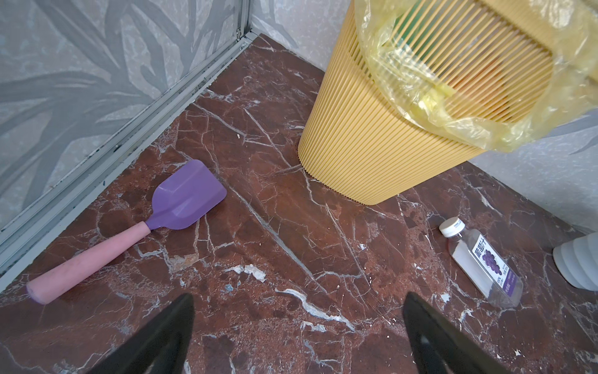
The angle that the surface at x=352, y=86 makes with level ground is 78°.
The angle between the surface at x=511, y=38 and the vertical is 5°.
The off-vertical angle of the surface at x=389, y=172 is 7°.
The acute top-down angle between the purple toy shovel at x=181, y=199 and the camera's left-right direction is 50°.
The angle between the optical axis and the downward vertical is 32°.
